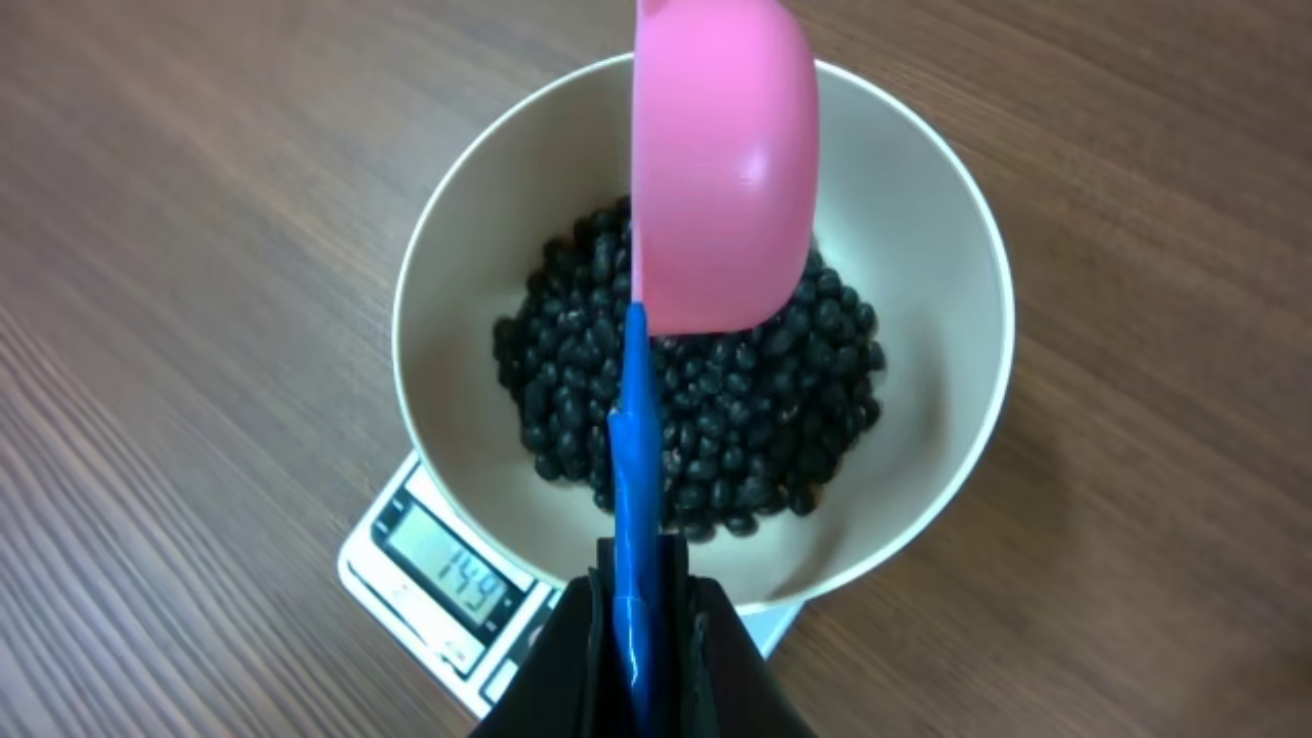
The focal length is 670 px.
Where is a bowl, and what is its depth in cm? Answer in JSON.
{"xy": [909, 238], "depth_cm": 20.8}
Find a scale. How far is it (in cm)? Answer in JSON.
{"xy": [462, 605], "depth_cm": 24.7}
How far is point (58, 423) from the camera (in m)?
0.315
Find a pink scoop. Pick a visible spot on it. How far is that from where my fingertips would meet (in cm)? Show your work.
Where the fingertips would meet: at (647, 612), depth ≈ 9.5 cm
Pink scoop: at (726, 109), depth ≈ 11.4 cm
Forward = object depth − fingertip depth = 11.4 − 9.5 = 1.9 cm
Right of the fingertips ≈ 1.4 cm
Down from the fingertips ≈ -7.9 cm
Distance = √(forward² + right² + down²) = √(1.9² + 1.4² + (-7.9)²) = 8.2 cm
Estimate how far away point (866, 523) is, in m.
0.181
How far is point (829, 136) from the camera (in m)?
0.212
